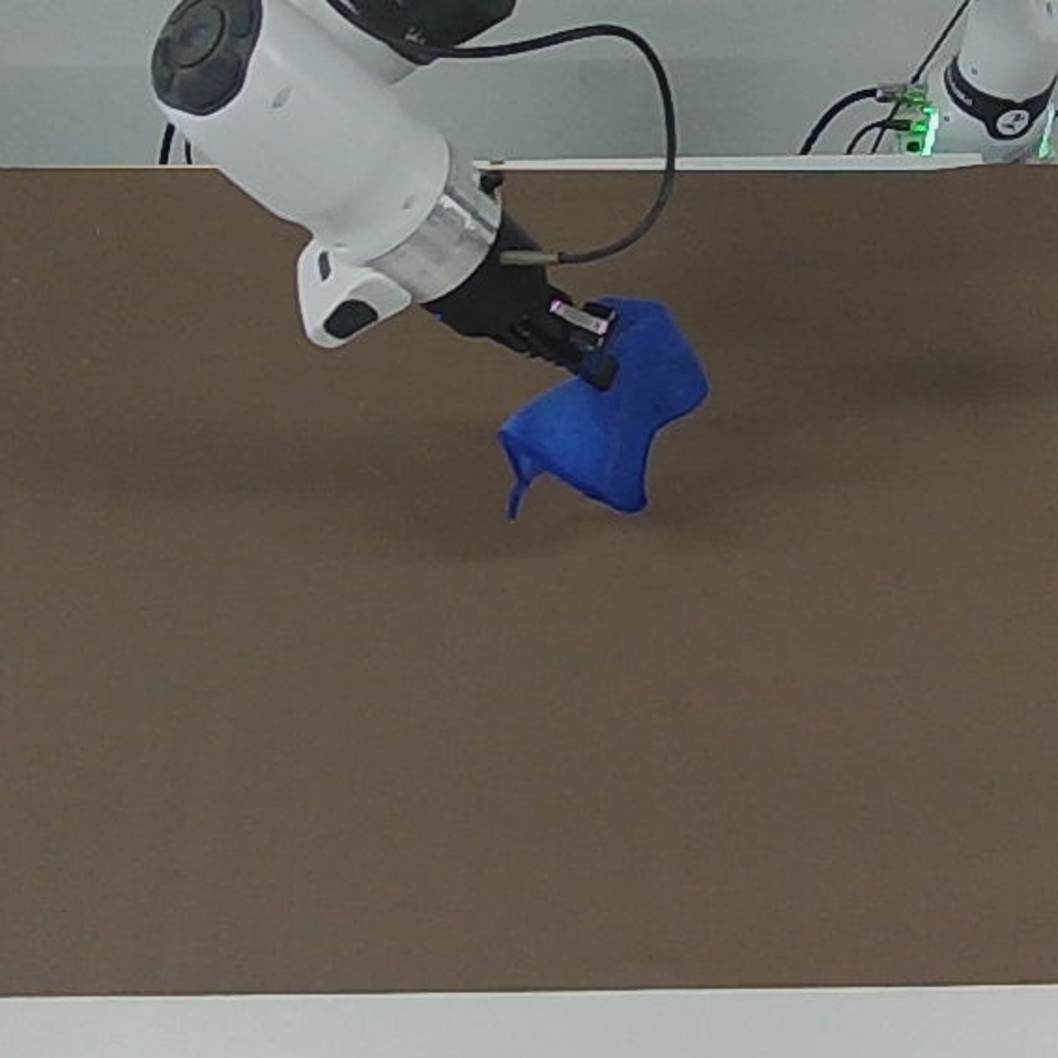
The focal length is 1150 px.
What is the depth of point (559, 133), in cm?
201.3
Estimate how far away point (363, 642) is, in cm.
92.4
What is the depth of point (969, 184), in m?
1.241
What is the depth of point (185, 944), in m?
0.792
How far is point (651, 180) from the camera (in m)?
1.243
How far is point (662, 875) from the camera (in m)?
0.825
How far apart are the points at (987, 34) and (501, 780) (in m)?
0.908
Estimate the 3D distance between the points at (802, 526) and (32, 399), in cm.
71.2
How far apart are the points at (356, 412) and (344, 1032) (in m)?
0.504
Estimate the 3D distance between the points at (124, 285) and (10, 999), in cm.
63.7
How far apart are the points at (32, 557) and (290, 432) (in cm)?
23.1
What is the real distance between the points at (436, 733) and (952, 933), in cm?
40.2
